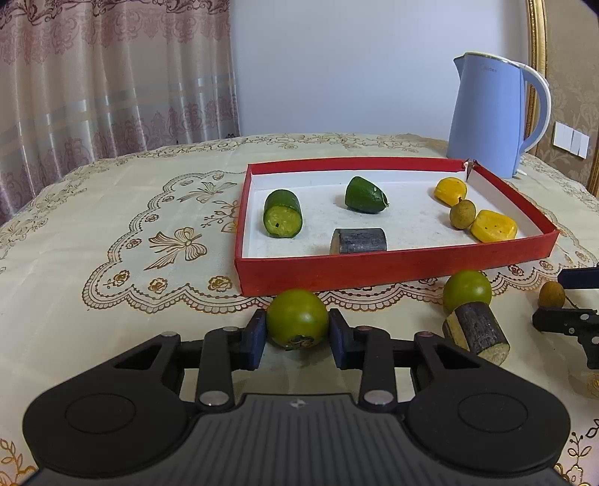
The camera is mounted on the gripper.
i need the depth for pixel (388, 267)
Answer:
The depth is 185 millimeters.
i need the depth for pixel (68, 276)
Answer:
The depth is 208 millimeters.
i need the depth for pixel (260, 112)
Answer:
The depth is 1204 millimeters.
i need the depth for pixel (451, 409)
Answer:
The depth is 51 millimeters.
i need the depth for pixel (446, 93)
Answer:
The depth is 904 millimeters.
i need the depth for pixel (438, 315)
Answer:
The depth is 172 millimeters.
